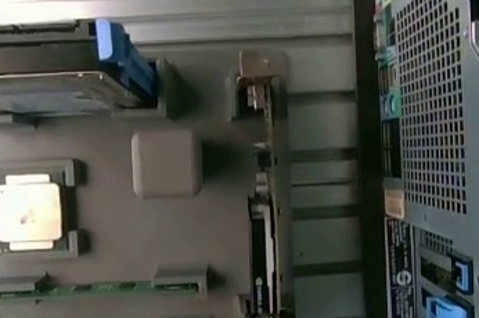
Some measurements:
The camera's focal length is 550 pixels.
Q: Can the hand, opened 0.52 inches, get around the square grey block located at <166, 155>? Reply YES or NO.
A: NO.
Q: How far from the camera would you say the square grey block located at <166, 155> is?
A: 9.1 inches.
